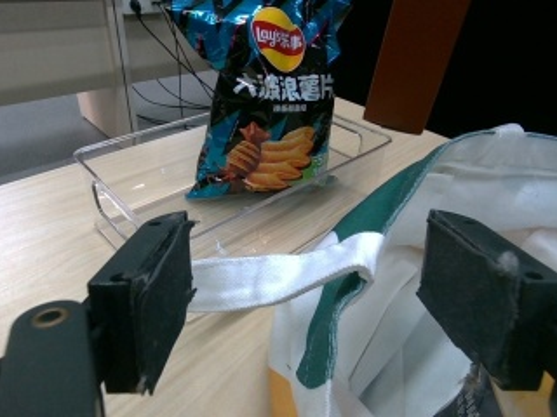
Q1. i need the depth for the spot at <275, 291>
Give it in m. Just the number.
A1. 0.157

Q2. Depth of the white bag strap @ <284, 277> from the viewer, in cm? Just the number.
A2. 16.0

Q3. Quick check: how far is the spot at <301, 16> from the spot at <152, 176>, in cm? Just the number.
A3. 22.9

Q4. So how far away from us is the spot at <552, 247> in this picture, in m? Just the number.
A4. 0.300

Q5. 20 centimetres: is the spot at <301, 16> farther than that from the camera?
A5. Yes.

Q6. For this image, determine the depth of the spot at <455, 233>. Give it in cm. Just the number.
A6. 8.6

